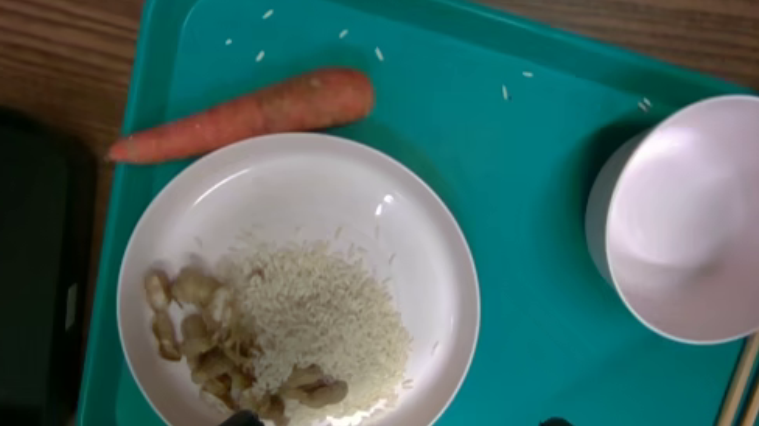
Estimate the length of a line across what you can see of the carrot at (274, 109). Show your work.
Real size ≈ 12.5 cm
Edge pixels: (110, 151), (371, 86)
Size in pixels = √((371 - 110)² + (151 - 86)²) = 269 px
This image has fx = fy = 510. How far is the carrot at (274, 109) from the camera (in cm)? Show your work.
Depth = focal length × real size / size in pixels = 510 × 12.5 / 269 = 23.7 cm
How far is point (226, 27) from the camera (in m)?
0.252
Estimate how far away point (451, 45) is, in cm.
26.4
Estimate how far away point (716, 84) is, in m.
0.269
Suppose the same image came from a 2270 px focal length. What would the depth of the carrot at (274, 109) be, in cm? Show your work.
Depth = focal length × real size / size in pixels = 2270 × 12.5 / 269 = 105.5 cm
